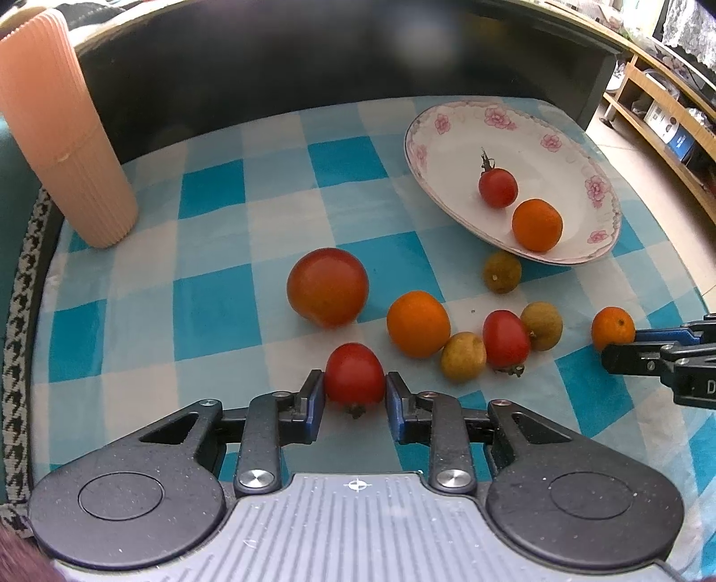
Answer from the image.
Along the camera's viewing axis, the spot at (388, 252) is 8.6 in out.
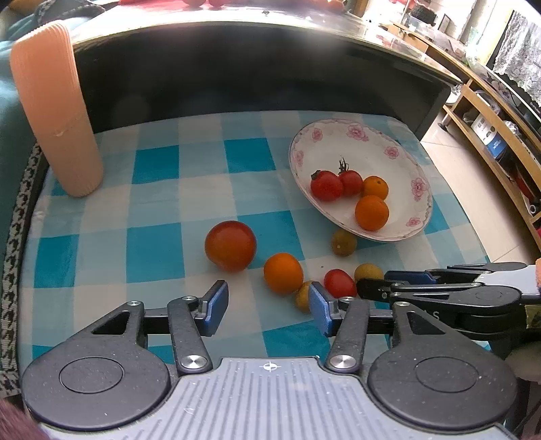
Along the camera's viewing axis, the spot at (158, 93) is 10.5 in out.
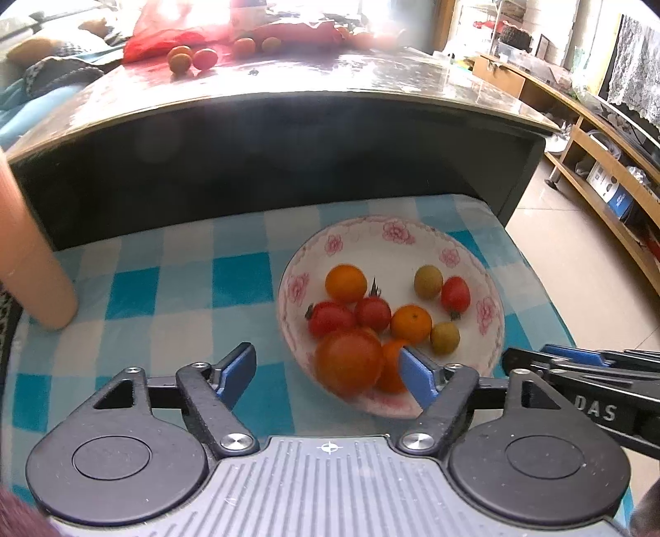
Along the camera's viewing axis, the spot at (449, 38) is 69.3 in out.
